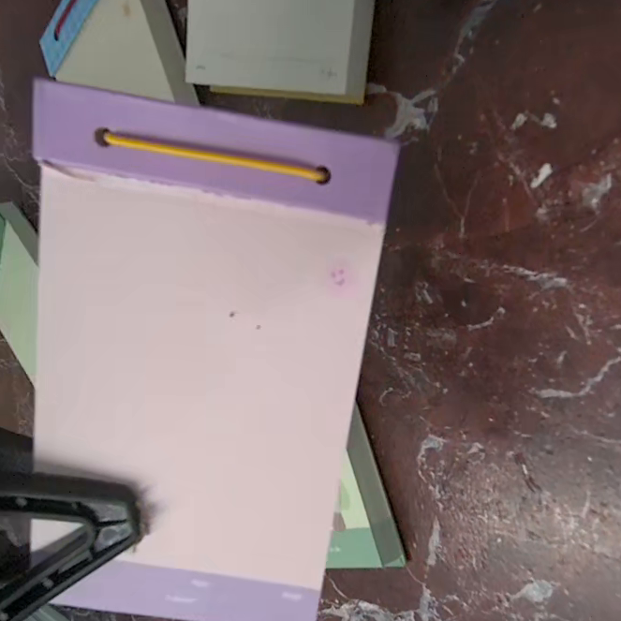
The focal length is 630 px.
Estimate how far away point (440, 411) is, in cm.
24.8
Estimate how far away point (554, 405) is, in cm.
21.6
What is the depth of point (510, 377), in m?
0.224
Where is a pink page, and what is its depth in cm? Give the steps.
Pixel: (204, 273)
Opposite edges: (140, 614), (217, 112)
Size in the image = sqrt((217 - 140)^2 + (614 - 112)^2) = 508 px
True size ≈ 14.2 cm
Distance = focal length * true size / size in the image = 630 * 14.2 / 508 = 17.6 cm
